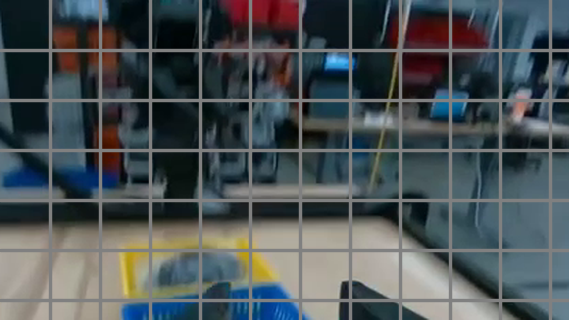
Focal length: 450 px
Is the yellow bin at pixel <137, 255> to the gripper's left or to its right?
left
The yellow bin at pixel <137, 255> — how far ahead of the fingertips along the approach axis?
35.9 centimetres
